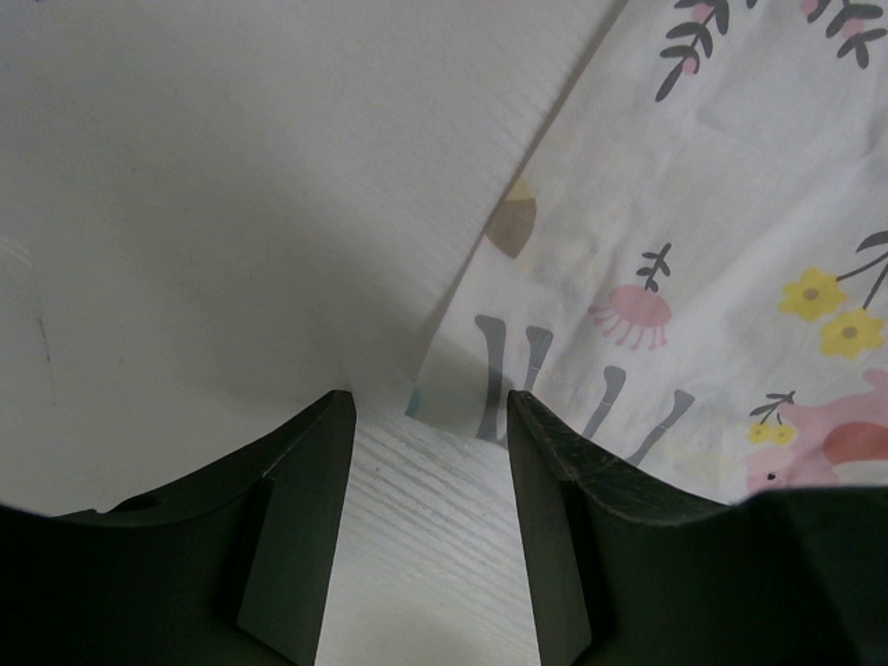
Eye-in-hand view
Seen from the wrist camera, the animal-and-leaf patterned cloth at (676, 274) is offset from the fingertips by 68 millimeters right.
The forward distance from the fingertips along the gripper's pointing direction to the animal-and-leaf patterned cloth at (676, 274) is 24 millimeters.
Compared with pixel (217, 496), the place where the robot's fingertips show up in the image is higher.
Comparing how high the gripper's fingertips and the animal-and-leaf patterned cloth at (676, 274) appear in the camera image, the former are lower.
